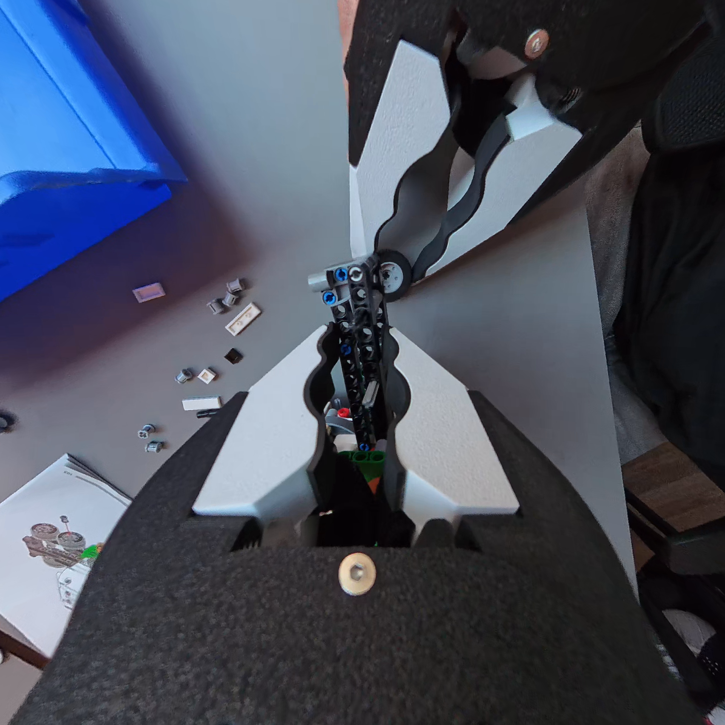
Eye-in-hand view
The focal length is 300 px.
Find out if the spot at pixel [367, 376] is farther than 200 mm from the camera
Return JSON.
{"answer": false}
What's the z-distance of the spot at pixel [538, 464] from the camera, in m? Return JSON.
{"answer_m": 0.073}
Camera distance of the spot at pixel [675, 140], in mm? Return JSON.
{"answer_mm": 224}
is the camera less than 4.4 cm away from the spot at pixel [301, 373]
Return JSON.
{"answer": false}
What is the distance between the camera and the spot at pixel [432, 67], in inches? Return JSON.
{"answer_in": 3.7}
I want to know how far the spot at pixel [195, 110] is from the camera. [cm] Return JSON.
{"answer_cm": 15.5}
